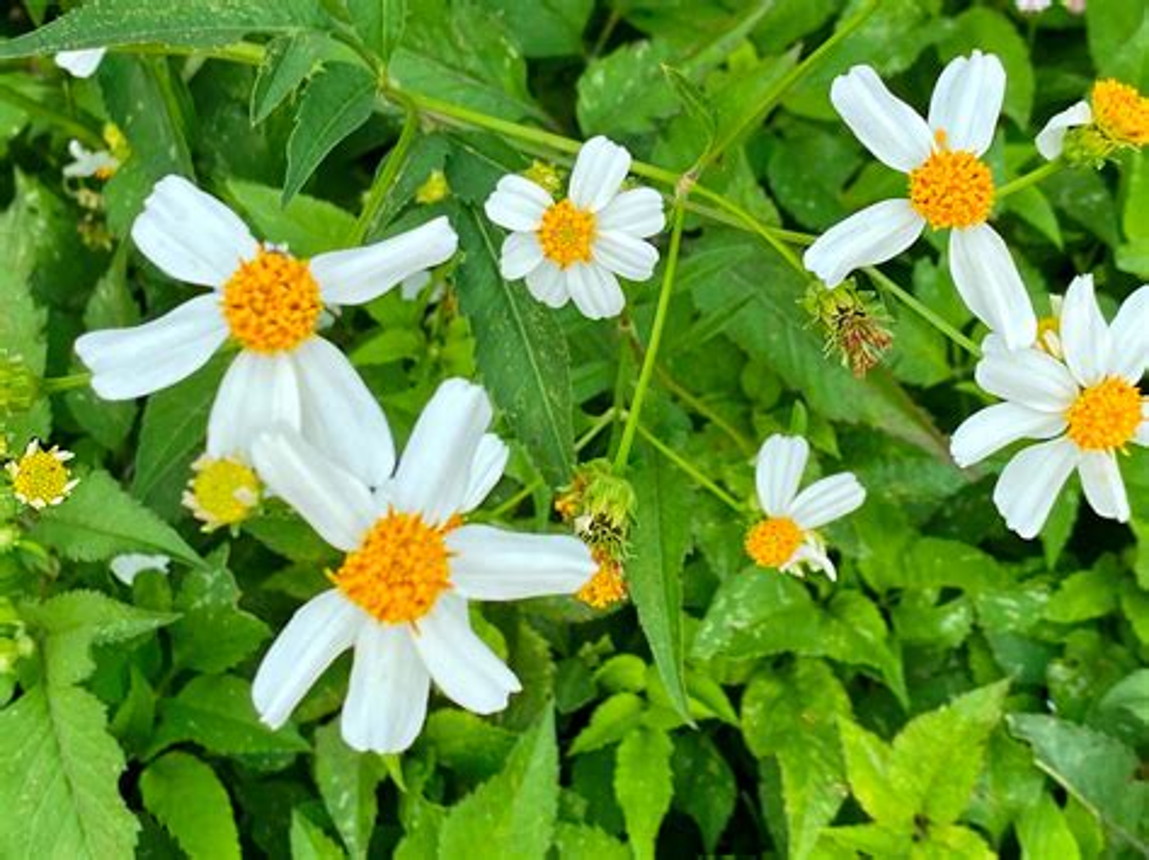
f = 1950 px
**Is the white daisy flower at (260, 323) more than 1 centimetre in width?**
yes

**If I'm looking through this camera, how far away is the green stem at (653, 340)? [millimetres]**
206 millimetres

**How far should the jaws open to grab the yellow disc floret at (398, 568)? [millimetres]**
12 millimetres

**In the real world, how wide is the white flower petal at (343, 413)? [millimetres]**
7 millimetres

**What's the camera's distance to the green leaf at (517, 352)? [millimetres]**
199 millimetres

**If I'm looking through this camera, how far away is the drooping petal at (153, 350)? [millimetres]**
184 millimetres

